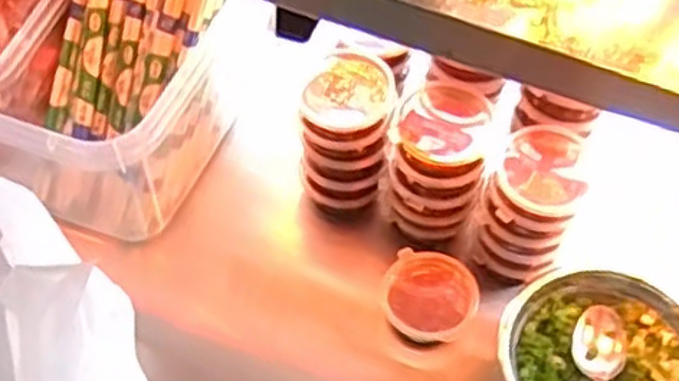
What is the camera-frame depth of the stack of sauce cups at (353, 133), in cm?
60.8
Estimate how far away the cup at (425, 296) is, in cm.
58.0
